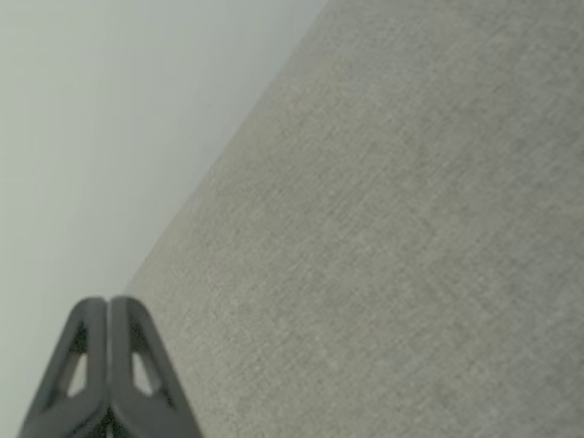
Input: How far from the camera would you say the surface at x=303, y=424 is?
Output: 239 mm.
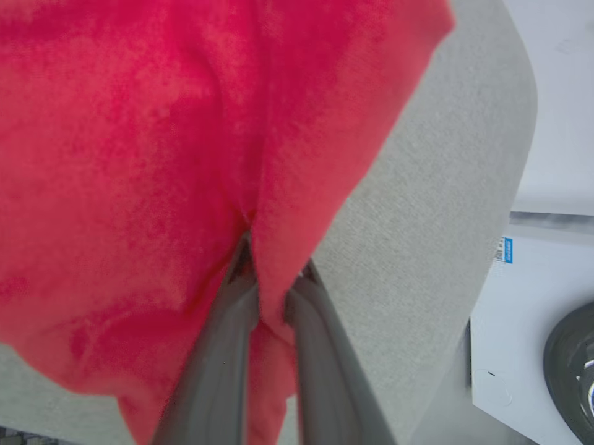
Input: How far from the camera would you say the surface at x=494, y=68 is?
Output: 302 mm.
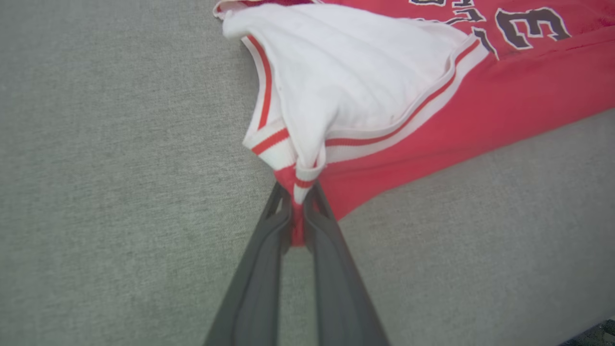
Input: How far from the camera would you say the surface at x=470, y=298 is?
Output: 127 mm.
